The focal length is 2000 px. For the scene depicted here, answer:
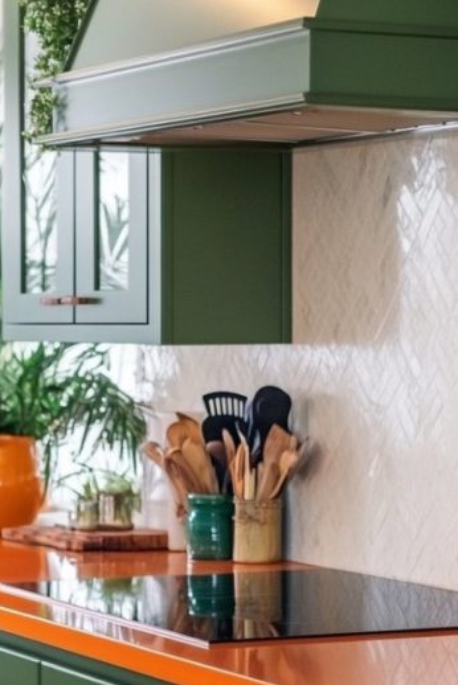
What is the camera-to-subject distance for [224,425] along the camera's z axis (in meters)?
4.08

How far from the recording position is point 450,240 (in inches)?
138

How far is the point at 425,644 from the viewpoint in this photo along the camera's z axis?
2.93 metres

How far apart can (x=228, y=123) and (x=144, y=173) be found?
1.76ft

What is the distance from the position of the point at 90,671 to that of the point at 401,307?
942mm

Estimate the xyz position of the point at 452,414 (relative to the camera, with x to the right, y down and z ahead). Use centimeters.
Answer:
(39, 13, 351)

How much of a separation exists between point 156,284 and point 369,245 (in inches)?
16.8

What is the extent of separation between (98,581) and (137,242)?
70 cm

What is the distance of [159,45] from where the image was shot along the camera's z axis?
344 centimetres

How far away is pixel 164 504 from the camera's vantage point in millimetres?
4494

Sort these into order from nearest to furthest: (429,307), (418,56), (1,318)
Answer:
(418,56) < (429,307) < (1,318)

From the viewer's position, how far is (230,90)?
125 inches

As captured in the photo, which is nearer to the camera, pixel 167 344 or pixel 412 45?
pixel 412 45

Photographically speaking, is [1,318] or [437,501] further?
[1,318]

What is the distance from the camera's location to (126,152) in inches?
155

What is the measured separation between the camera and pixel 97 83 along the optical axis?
3.61 metres

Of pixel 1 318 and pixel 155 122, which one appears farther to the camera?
pixel 1 318

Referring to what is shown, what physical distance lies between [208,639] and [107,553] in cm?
125

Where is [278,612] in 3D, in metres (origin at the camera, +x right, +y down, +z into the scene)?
(0.08, 0.44, 3.22)

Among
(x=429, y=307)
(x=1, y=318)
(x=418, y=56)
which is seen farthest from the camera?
(x=1, y=318)

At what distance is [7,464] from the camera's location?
4.58 metres

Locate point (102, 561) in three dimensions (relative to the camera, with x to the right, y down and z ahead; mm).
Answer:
(-257, 445, 4038)

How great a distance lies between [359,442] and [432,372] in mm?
286
